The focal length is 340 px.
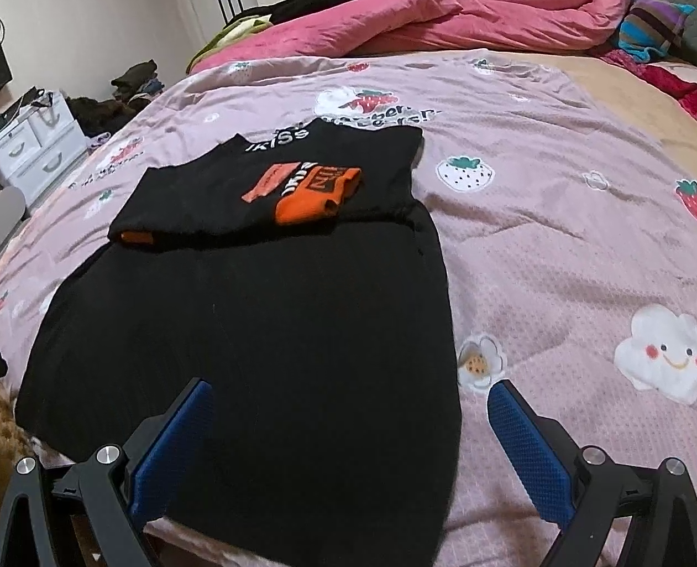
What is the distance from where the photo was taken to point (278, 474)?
155 mm

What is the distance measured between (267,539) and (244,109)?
681mm

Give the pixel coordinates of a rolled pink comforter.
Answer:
(492,9)

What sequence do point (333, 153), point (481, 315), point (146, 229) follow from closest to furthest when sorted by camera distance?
point (481, 315)
point (146, 229)
point (333, 153)

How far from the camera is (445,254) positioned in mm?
242

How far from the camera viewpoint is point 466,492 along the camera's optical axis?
129 mm

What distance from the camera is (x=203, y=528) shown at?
14.9 cm

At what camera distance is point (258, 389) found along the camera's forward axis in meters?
0.190

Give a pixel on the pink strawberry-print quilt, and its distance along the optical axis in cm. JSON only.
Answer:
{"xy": [575, 269], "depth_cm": 19.8}

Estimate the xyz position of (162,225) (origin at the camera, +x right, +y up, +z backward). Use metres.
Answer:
(-0.198, 0.062, -0.318)

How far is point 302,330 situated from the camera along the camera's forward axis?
212 millimetres

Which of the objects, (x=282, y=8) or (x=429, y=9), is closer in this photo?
(x=429, y=9)

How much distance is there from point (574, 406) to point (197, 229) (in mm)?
332

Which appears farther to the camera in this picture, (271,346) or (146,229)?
(146,229)

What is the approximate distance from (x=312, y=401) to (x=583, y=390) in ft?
0.491

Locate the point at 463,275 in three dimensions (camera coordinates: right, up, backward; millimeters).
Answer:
(77, 5, -217)

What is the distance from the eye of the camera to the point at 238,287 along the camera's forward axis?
0.253 metres

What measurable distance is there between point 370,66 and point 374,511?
80.6 centimetres

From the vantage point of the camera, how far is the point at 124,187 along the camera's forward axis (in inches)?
19.02
